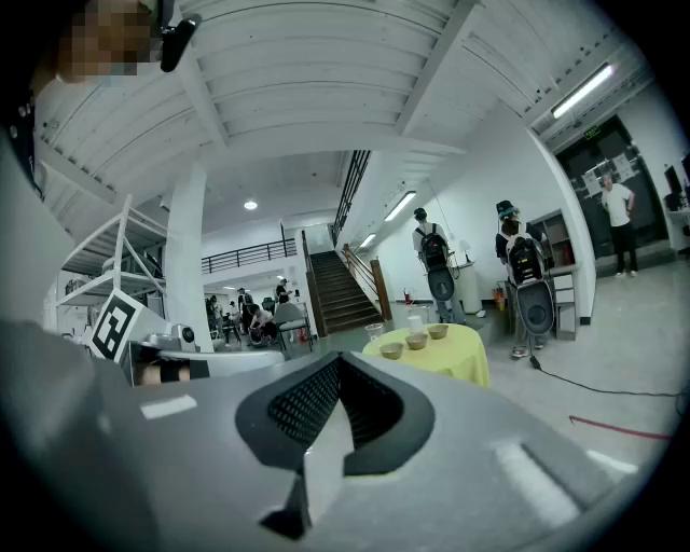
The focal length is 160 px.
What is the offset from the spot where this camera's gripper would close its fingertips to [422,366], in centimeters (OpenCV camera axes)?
(30.1, 29.6, 40.9)

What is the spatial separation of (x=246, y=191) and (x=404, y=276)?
21.281 ft

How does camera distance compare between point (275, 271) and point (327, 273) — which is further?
point (275, 271)

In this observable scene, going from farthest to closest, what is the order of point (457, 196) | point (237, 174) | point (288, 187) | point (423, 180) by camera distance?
point (288, 187), point (237, 174), point (423, 180), point (457, 196)

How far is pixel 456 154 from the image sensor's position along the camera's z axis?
1940mm

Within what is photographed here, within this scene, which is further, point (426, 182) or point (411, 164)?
point (426, 182)

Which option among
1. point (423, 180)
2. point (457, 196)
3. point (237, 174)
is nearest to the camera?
point (457, 196)

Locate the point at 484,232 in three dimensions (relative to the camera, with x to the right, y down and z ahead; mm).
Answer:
(2072, -567, 1893)

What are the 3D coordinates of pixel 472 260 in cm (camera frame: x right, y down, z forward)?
(208.7, -17.4, 219.6)

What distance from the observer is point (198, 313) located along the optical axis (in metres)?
1.063

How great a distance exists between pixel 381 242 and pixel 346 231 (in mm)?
1356

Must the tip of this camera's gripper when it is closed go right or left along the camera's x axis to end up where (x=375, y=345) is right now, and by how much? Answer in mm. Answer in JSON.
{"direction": "right", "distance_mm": 181}

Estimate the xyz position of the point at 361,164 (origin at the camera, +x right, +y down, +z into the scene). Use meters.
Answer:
(0.409, -2.242, 3.047)

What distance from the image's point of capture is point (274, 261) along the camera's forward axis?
6.413 meters

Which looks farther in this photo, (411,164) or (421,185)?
(421,185)

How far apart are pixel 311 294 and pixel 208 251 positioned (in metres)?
6.363

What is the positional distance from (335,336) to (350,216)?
2.875m

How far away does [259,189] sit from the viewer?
220.86 inches

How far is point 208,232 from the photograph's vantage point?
5907 mm

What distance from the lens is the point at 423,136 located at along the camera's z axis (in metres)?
1.575

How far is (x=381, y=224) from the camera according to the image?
4.617 metres

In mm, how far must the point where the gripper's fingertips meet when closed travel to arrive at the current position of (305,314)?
2356

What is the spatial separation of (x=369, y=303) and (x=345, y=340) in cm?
130.4

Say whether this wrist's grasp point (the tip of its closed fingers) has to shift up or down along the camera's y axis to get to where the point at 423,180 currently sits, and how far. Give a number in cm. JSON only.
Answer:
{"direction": "up", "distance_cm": 185.1}

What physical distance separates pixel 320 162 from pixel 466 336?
6.361m

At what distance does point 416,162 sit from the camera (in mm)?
2257

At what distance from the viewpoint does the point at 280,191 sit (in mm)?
6276
